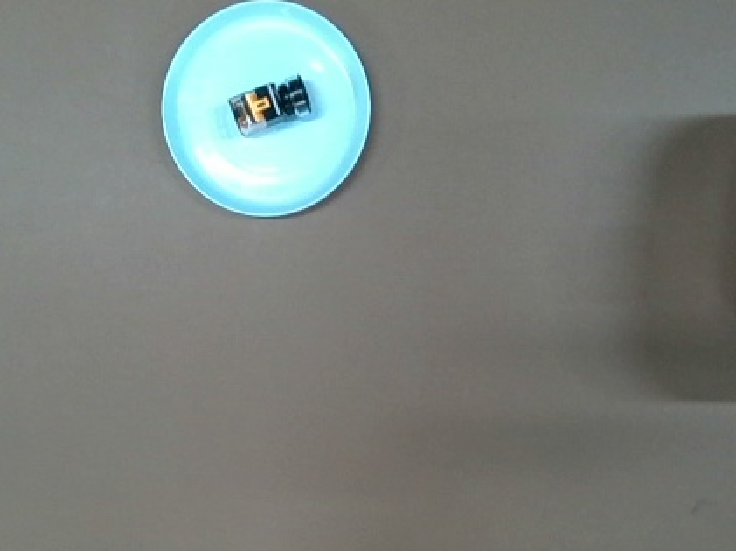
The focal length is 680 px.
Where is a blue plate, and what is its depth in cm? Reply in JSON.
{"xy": [282, 170], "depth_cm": 61.6}
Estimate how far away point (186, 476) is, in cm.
67.1
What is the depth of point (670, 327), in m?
0.622
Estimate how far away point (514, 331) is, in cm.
63.1
